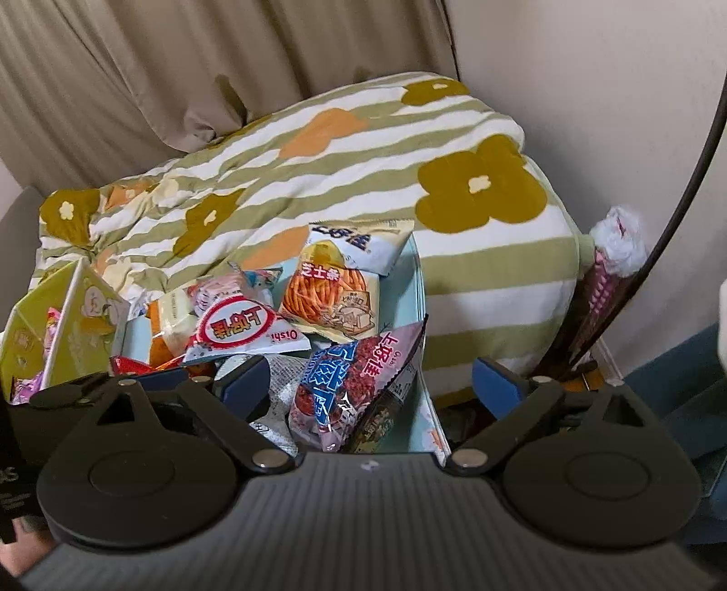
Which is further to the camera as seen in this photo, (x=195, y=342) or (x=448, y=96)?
(x=448, y=96)

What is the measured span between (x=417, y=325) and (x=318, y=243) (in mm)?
127

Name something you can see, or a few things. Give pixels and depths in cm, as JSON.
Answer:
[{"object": "striped quilt", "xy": [363, 149], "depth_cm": 82.5}, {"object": "pale blue tray", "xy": [420, 290], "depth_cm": 29.9}]

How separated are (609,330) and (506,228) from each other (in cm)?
53.9

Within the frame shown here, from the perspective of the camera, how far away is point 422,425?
209mm

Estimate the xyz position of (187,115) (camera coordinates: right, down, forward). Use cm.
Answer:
(-74.7, -68.6, 113.0)

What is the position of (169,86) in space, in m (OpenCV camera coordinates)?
(-0.787, -0.772, 1.001)

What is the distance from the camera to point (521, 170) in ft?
1.999

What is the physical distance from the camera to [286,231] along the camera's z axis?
2.362 feet

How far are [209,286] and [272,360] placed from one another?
0.095m

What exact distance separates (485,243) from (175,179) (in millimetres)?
1037

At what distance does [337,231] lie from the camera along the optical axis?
30.0 cm

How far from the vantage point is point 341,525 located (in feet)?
0.136

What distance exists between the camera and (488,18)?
2.471 feet

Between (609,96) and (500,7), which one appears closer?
(609,96)

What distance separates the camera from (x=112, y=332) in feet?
1.232

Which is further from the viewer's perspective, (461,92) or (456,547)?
(461,92)

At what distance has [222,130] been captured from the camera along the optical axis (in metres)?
1.195
